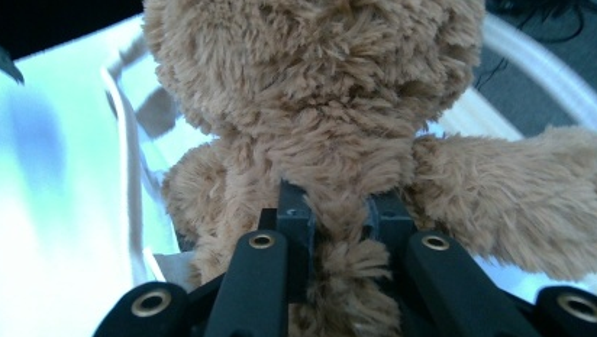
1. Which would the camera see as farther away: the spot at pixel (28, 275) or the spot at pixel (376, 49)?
the spot at pixel (28, 275)
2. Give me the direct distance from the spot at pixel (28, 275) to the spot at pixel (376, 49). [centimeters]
38.5 cm
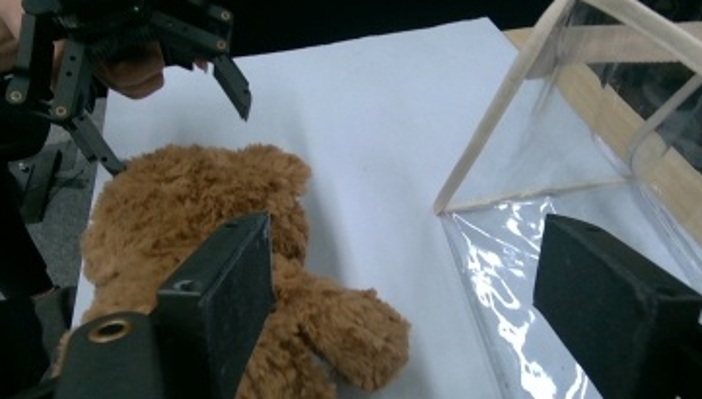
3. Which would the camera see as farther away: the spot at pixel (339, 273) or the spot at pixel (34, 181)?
the spot at pixel (34, 181)
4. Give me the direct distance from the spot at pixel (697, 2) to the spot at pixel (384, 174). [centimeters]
26.0 cm
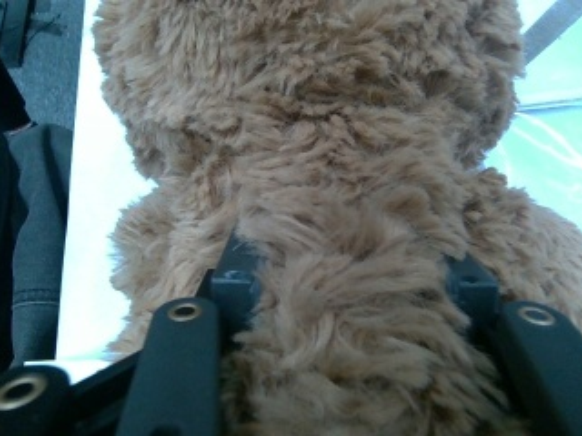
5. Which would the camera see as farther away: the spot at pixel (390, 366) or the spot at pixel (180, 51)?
the spot at pixel (180, 51)
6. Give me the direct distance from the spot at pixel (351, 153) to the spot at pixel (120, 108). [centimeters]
6.8 cm
